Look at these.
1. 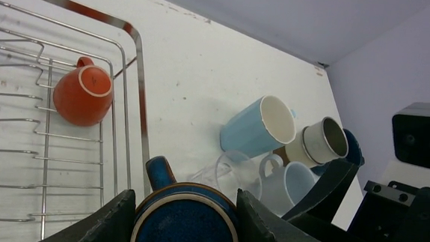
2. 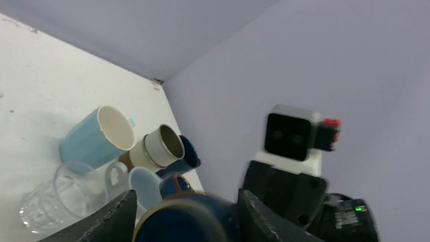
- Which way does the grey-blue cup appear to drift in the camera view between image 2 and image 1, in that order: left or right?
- Right
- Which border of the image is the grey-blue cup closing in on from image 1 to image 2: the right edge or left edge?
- Left edge
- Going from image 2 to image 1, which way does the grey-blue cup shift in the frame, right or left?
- Right
